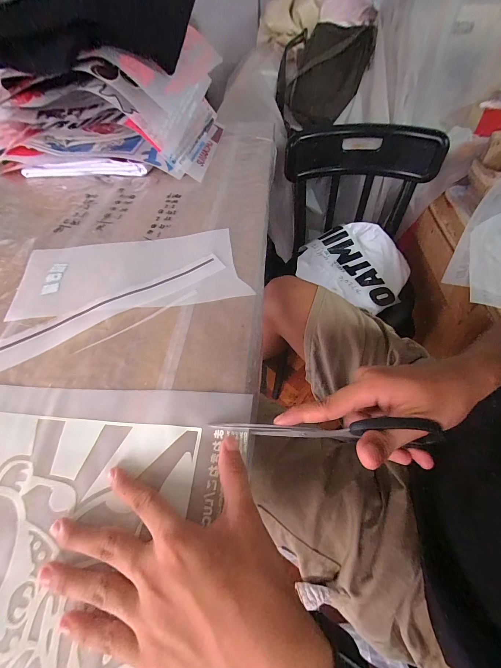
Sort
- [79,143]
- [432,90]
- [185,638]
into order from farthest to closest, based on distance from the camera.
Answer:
[432,90]
[79,143]
[185,638]

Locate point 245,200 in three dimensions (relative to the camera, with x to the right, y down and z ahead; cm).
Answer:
(-0.8, -22.4, 47.6)

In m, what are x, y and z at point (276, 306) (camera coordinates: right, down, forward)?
(0.045, -0.048, 0.492)

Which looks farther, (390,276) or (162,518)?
(390,276)

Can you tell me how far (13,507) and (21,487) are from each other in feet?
0.047

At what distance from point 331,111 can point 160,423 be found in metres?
0.927

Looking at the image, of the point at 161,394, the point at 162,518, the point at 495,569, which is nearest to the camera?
the point at 162,518

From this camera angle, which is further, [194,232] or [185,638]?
[194,232]

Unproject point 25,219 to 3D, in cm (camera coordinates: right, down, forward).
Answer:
(-37.3, -18.9, 47.0)

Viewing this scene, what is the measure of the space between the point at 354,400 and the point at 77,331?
305mm

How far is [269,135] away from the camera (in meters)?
0.633

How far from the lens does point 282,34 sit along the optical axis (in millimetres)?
909

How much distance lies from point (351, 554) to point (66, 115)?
766 millimetres

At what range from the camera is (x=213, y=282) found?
0.363m

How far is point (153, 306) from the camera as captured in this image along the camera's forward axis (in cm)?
34.5

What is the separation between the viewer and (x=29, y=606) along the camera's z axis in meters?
0.193

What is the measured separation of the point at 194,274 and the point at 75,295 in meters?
0.152

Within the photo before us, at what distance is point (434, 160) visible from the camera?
747mm

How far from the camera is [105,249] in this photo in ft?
1.371

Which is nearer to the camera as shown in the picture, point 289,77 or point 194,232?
point 194,232

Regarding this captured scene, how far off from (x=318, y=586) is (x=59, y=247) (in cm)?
55.2

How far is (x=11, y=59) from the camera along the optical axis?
448mm

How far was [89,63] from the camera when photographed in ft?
1.360
